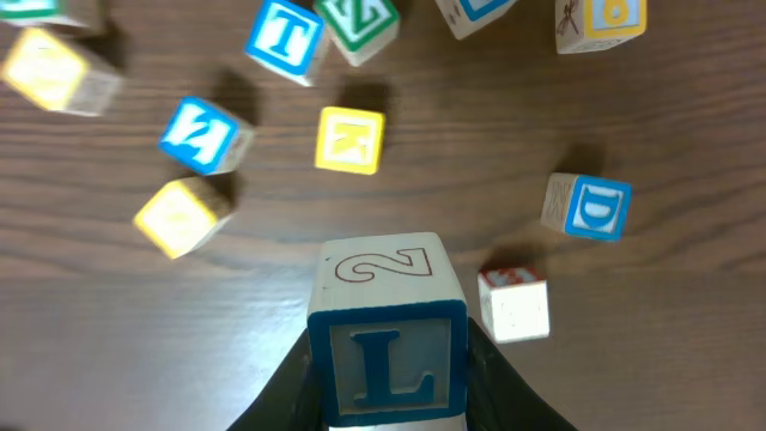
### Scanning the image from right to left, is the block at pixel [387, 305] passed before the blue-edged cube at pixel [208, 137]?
yes

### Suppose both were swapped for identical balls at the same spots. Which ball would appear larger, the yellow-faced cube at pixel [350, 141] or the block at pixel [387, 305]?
the block

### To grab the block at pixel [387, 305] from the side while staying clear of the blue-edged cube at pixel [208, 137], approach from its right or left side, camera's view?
right

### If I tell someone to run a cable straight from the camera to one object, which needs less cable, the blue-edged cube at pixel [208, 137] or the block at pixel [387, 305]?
the block

